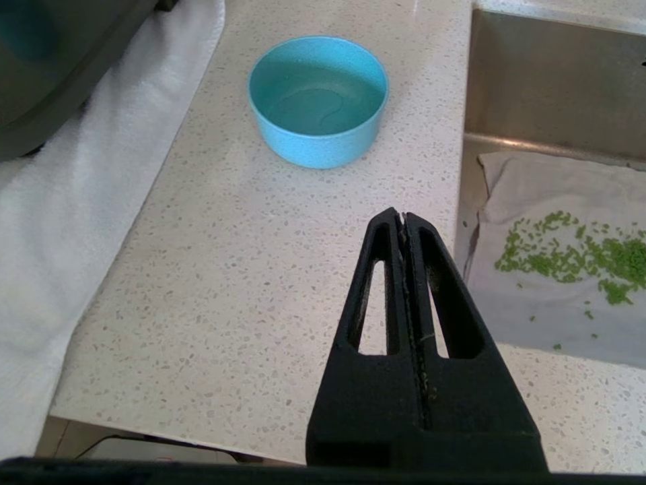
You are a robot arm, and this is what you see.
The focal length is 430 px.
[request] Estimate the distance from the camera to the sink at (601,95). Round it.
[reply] about 55 cm
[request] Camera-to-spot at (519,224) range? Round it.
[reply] about 58 cm
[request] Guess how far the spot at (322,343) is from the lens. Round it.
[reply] about 31 cm
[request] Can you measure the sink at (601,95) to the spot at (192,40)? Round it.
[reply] about 52 cm
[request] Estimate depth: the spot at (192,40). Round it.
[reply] about 45 cm
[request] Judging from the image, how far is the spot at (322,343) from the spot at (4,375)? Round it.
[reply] about 21 cm
